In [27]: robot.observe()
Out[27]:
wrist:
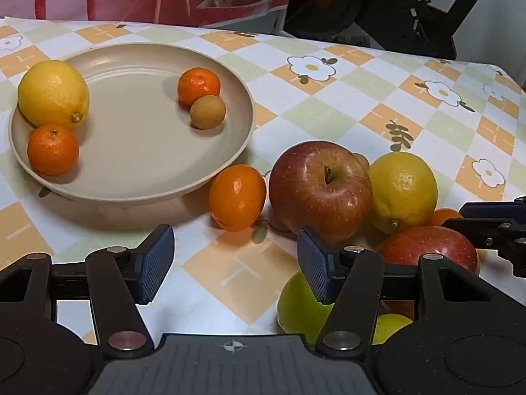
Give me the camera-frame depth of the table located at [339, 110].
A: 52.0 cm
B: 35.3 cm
B
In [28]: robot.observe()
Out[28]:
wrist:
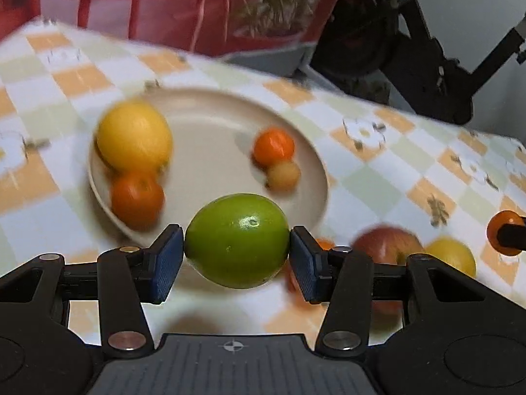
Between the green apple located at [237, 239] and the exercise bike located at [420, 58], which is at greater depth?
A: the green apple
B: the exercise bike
B
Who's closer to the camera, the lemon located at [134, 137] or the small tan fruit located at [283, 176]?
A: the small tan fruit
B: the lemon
B
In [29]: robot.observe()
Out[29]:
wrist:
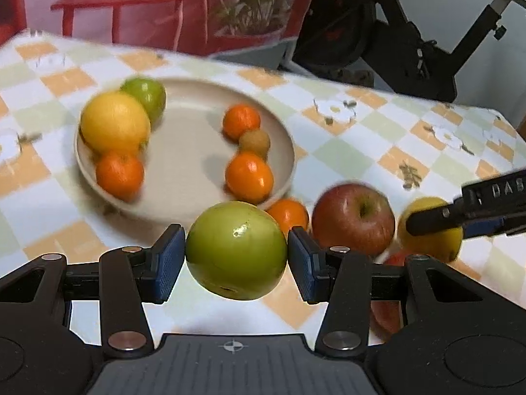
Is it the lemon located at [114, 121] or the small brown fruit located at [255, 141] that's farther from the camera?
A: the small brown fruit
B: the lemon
A
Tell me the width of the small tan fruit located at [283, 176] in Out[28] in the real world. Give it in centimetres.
3.0 cm
